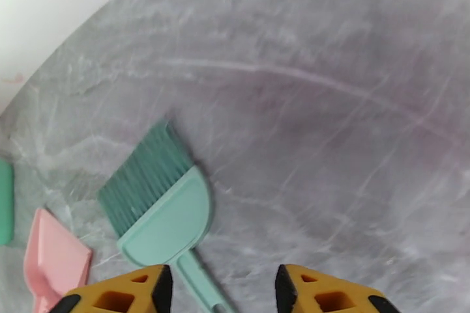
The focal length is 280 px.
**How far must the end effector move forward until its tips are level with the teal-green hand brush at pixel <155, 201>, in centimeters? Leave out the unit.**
13.6

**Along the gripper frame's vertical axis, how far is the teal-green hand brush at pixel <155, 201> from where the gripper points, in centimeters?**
down 8.0

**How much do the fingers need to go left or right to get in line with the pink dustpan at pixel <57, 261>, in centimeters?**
left 23.3

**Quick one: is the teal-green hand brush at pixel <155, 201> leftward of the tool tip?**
Yep

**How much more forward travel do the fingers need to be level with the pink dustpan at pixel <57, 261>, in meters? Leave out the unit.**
0.134

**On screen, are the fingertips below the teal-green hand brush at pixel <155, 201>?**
Yep

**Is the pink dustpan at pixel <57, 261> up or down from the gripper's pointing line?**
down

